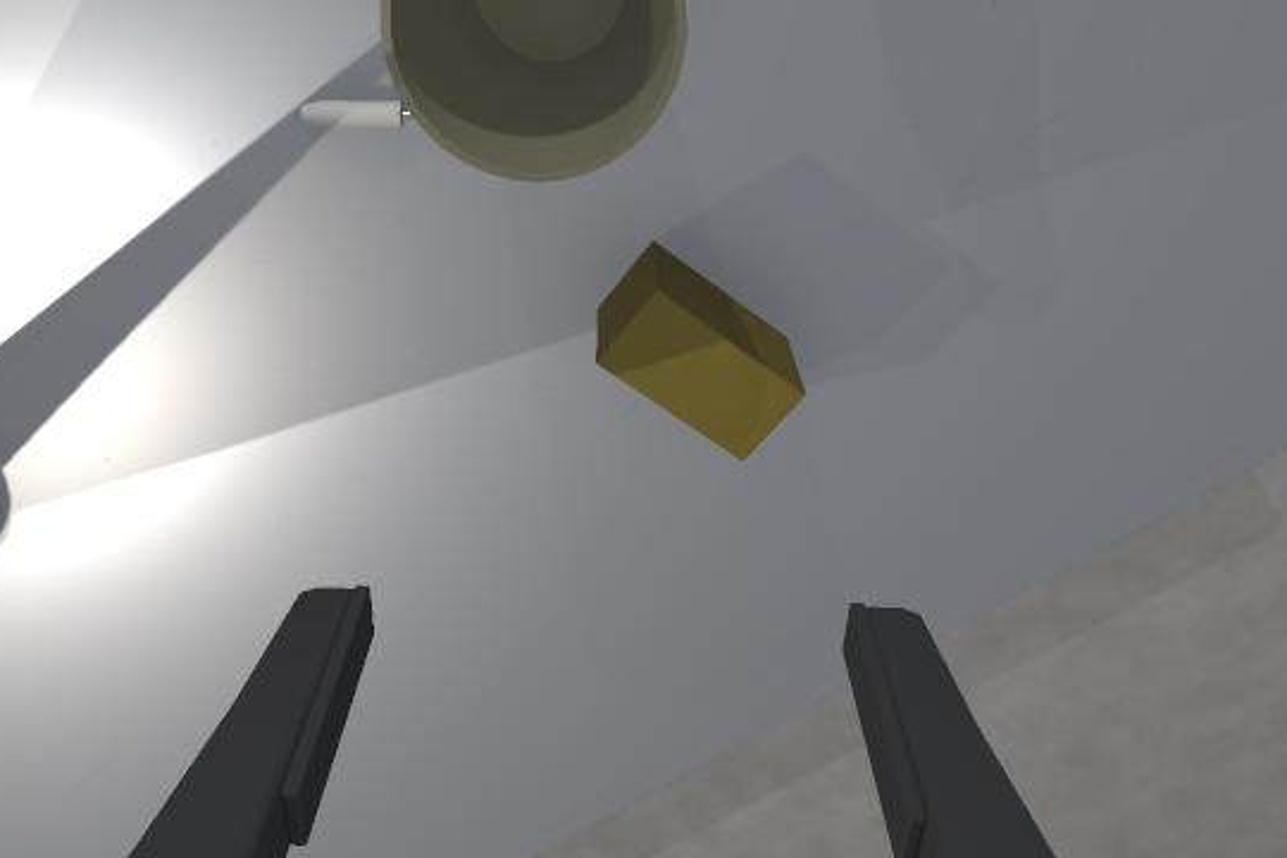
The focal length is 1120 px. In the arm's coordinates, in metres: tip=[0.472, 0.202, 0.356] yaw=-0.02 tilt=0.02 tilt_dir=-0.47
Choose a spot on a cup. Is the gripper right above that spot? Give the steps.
Cup: at (535, 77)
Going straight down, the gripper lands at: (607, 24)
Offset right in the picture ≈ -0.027 m
Offset up in the picture ≈ -0.017 m
Picture right, in the arm's axes = (cos(yaw), sin(yaw)) = (cos(-0.02), sin(-0.02)) = (1.000, -0.020)
Picture up, in the arm's axes = (-sin(yaw), cos(yaw)) = (0.020, 1.000)
Move = offset right × picture right + offset up × picture up = -0.027 × (1.000, -0.020) + (-0.017) × (0.020, 1.000) = (-0.027, -0.016) m
Goal = tip + move = (0.472, 0.202) + (-0.027, -0.016) = (0.445, 0.186) m
Distance to move = √((-0.027)² + (-0.016)²) = 0.031 m
Lined up (within 0.02 m)? 0.031 ≥ 0.02, so no
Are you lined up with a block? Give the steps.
Block: at (697, 353)
Going straight down, the gripper lands at: (607, 24)
Offset right in the picture ≈ 0.037 m
Offset up in the picture ≈ -0.112 m
Picture right, in the arm's axes = (cos(yaw), sin(yaw)) = (cos(-0.02), sin(-0.02)) = (1.000, -0.020)
Picture up, in the arm's axes = (-sin(yaw), cos(yaw)) = (0.020, 1.000)
Move = offset right × picture right + offset up × picture up = 0.037 × (1.000, -0.020) + (-0.112) × (0.020, 1.000) = (0.035, -0.113) m
Goal = tip + move = (0.472, 0.202) + (0.035, -0.113) = (0.507, 0.089) m
Distance to move = √(0.035² + (-0.113)²) = 0.118 m
Lined up (within 0.02 m)? 0.118 ≥ 0.02, so no
